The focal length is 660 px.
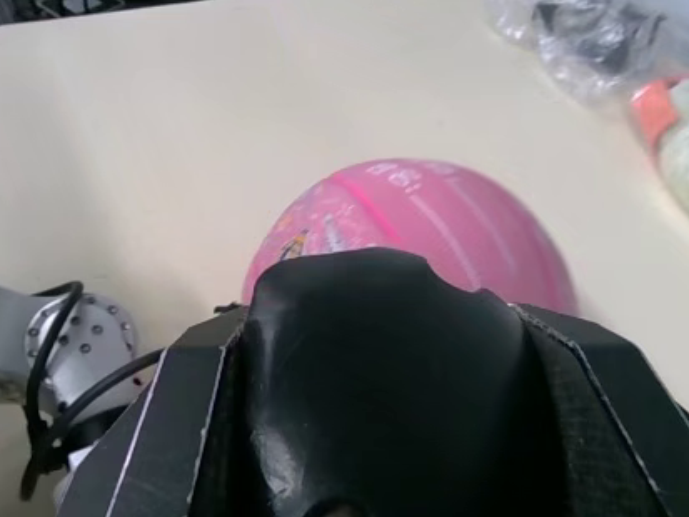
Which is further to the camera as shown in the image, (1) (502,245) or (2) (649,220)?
(2) (649,220)

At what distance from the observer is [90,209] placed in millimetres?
532

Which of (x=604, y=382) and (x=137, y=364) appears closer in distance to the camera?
(x=604, y=382)

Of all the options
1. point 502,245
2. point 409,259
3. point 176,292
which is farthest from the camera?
point 176,292

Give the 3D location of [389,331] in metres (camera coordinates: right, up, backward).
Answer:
(0.005, -0.009, -0.078)

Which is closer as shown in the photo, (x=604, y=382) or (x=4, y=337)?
(x=604, y=382)

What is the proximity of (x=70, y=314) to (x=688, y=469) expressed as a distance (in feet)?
1.05

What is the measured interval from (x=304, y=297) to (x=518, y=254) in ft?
0.76

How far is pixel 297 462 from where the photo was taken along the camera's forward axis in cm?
6.8

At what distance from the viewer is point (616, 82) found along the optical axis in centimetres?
69.2

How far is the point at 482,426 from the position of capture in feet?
0.24

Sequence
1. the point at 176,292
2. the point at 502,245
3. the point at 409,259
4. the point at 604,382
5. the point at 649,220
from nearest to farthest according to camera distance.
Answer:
the point at 604,382
the point at 409,259
the point at 502,245
the point at 176,292
the point at 649,220

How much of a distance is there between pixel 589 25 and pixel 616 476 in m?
0.74

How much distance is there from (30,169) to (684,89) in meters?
0.61

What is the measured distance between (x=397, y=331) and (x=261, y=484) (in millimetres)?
24

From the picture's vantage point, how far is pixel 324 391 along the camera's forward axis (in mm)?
73

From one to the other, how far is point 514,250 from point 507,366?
0.23 metres

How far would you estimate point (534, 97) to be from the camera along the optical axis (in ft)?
2.31

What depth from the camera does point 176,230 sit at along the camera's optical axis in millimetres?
521

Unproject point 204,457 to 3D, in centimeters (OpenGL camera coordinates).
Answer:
(-1.4, -2.0, -6.3)

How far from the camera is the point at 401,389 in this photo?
0.07m

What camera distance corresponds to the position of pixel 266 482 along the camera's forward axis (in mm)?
68

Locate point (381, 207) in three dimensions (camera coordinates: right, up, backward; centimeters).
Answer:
(1.6, 2.3, -30.2)
